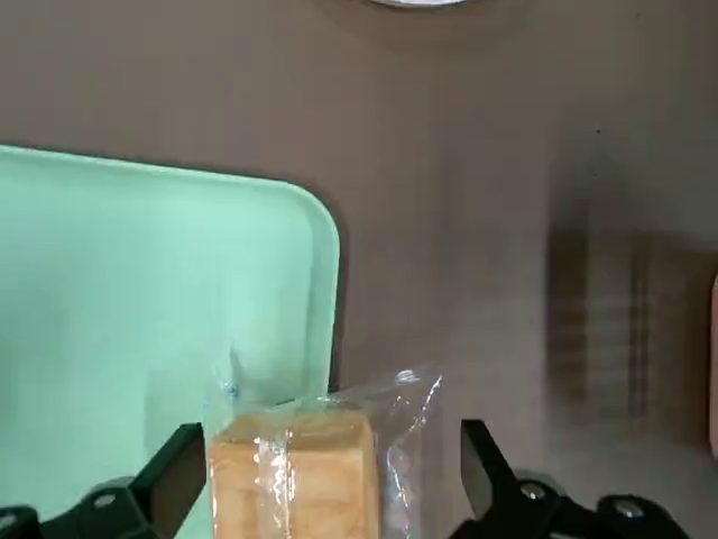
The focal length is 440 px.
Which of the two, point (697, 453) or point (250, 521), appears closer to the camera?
point (250, 521)

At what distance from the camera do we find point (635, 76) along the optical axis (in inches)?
11.41

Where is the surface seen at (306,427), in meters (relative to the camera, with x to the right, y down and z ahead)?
(-0.022, 0.063, 0.175)

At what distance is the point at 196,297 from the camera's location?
22.4 centimetres

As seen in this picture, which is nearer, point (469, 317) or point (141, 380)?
point (141, 380)

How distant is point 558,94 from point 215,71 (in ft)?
0.684

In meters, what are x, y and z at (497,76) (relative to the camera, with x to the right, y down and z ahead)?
(0.084, -0.120, 0.266)

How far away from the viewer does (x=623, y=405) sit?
29.4cm

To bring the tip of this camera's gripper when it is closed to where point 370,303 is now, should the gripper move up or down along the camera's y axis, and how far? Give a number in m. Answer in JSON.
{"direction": "up", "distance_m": 0.036}

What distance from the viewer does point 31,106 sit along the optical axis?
0.681ft

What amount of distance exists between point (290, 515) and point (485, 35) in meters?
0.277

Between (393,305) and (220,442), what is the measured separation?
12.3cm

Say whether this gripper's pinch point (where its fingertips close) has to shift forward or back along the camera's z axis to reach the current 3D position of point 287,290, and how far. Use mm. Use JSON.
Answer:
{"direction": "forward", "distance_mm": 79}

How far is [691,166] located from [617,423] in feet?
0.612

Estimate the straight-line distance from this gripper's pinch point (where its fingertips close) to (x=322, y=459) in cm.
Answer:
1.9

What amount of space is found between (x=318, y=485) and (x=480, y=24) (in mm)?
267

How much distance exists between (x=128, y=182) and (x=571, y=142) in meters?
0.263

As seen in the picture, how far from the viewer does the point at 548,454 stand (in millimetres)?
281

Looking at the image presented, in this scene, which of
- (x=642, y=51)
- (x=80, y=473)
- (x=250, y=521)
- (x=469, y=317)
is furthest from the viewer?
(x=642, y=51)

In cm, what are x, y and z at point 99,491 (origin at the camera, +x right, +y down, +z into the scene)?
(-5.9, 4.9, 9.7)

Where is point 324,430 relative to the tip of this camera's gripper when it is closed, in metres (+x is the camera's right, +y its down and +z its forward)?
(-0.006, 0.009, 0.018)

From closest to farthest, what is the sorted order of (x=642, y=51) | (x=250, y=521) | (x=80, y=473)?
(x=250, y=521), (x=80, y=473), (x=642, y=51)

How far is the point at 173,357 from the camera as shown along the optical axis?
0.728 feet

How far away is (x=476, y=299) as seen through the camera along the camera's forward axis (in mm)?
266

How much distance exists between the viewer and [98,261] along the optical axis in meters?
0.212

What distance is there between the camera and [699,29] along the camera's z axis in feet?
0.987

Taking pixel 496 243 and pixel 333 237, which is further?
pixel 496 243
